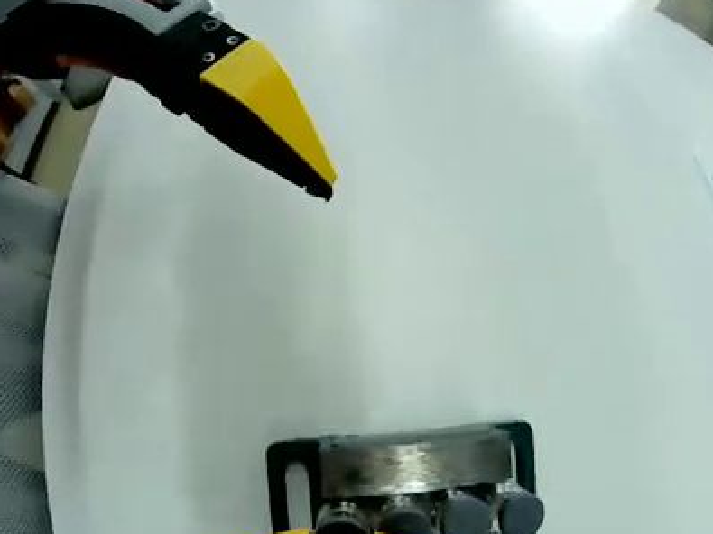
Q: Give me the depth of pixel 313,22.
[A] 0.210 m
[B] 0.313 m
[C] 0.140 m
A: B
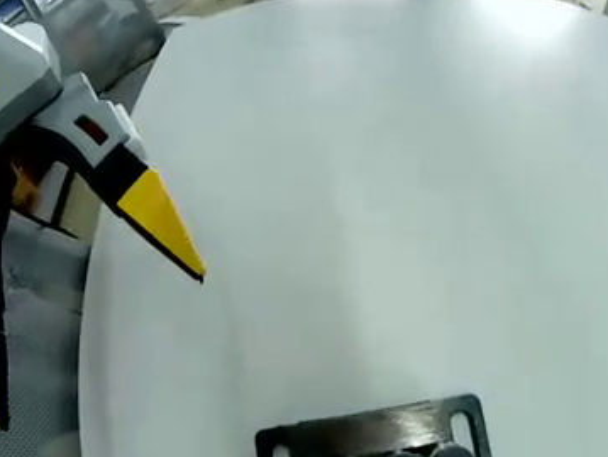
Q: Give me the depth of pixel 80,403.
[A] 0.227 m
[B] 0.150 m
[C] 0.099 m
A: A
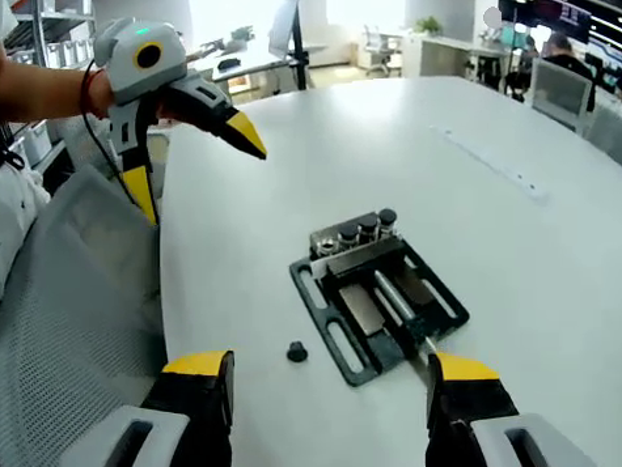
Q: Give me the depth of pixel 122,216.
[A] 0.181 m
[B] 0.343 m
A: B
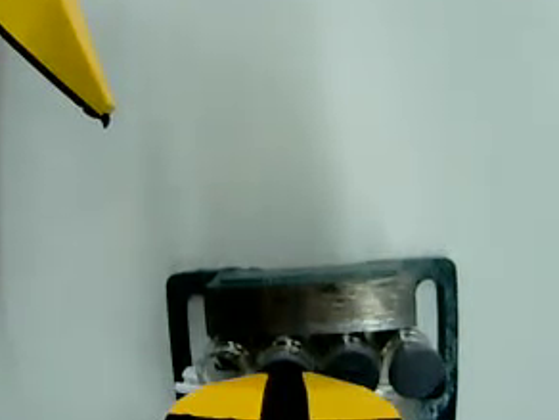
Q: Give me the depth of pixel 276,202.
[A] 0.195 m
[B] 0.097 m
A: A
